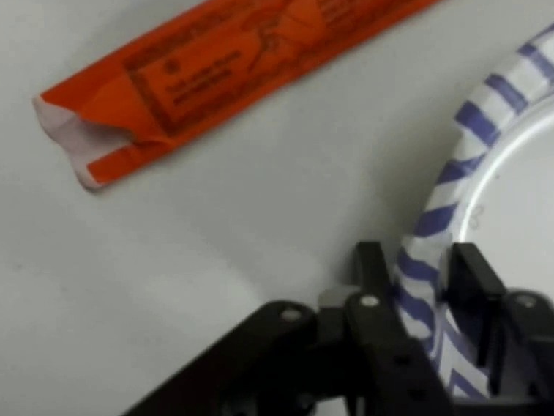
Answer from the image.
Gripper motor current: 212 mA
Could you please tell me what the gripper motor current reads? It reads 212 mA.
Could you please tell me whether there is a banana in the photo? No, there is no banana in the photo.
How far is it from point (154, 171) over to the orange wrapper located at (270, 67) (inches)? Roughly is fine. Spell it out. Two inches
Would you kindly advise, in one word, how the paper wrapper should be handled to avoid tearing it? Gently
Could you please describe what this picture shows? A black robotic gripper is holding the rim of a white plate or shallow dish with a blue-striped edge, and an open orange paper wrapper lies nearby on a pale surface.
